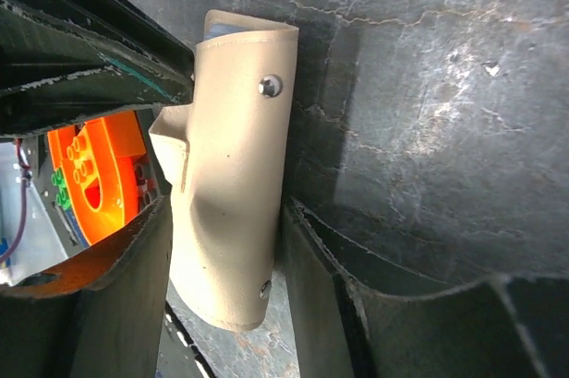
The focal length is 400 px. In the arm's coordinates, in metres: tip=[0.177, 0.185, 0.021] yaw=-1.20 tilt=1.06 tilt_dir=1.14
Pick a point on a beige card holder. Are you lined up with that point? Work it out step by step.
Beige card holder: at (220, 135)
Spot straight below the gripper: (226, 202)
Error right in the image ≈ 0.009 m
Error up in the image ≈ 0.028 m
Image right, in the arm's axes = (cos(yaw), sin(yaw)) = (cos(-1.20), sin(-1.20)) = (0.362, -0.932)
Image up, in the arm's axes = (-sin(yaw), cos(yaw)) = (0.932, 0.362)
Move = error right * image right + error up * image up = 0.009 * (0.362, -0.932) + 0.028 * (0.932, 0.362) = (0.029, 0.002) m
Goal = tip + move = (0.177, 0.185) + (0.029, 0.002) = (0.206, 0.187) m
Length of the move = sqrt(0.029^2 + 0.002^2) = 0.029 m
Lined up (within 0.02 m)? 0.029 >= 0.02, so no
